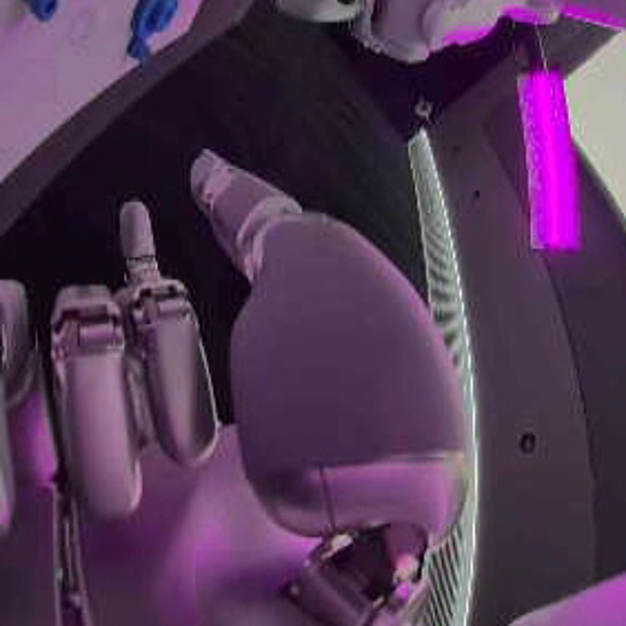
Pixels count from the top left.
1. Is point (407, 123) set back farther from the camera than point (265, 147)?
yep
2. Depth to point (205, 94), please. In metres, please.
0.98 meters
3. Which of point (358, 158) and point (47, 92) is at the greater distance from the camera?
point (358, 158)
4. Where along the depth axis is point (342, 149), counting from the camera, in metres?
1.65 meters
